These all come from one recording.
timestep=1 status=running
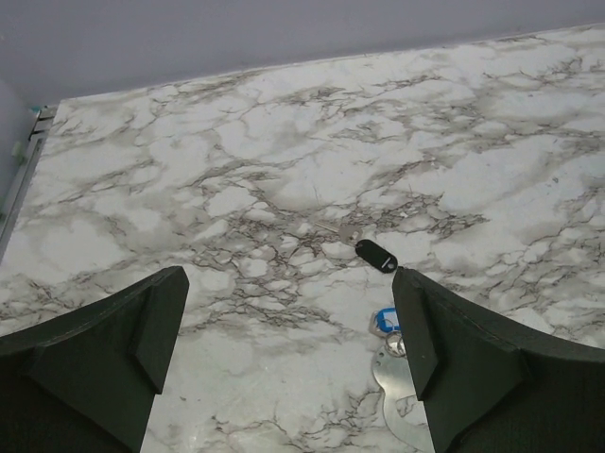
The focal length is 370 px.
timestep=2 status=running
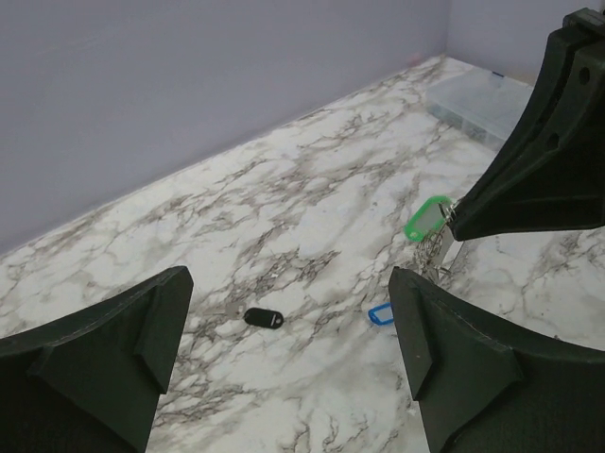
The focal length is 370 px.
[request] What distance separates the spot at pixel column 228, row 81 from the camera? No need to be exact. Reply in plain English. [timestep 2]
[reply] Looking through the camera, the spot at pixel column 228, row 81 is about 63 cm away.
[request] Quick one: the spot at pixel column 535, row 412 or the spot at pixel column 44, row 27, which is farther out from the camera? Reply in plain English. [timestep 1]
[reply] Given the spot at pixel column 44, row 27 and the spot at pixel column 535, row 412, the farther one from the lens is the spot at pixel column 44, row 27.
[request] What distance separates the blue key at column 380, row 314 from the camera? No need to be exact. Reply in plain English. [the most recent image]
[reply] The camera is separated from the blue key at column 380, row 314 by 41 cm.
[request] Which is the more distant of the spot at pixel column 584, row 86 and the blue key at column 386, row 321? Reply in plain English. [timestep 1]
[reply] Comparing how far the spot at pixel column 584, row 86 and the blue key at column 386, row 321 are from the camera, the farther is the spot at pixel column 584, row 86.
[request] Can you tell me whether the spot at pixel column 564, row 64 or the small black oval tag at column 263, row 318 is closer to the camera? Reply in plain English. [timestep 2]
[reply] Of the spot at pixel column 564, row 64 and the small black oval tag at column 263, row 318, the camera is closer to the spot at pixel column 564, row 64.
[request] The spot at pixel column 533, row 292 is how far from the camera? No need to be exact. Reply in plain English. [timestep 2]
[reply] The distance between the lens and the spot at pixel column 533, row 292 is 42 cm.
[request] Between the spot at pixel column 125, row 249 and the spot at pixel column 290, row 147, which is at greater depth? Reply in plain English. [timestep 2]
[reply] Of the spot at pixel column 125, row 249 and the spot at pixel column 290, row 147, the one with the larger depth is the spot at pixel column 290, row 147.
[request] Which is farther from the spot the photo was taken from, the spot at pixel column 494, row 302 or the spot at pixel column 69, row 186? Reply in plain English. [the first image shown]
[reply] Between the spot at pixel column 494, row 302 and the spot at pixel column 69, row 186, the one lying at greater depth is the spot at pixel column 69, row 186.
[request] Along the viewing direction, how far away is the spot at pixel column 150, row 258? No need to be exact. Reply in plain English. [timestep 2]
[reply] The distance from the camera to the spot at pixel column 150, row 258 is 52 cm.
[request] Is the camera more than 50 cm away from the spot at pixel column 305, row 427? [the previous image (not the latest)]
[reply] No
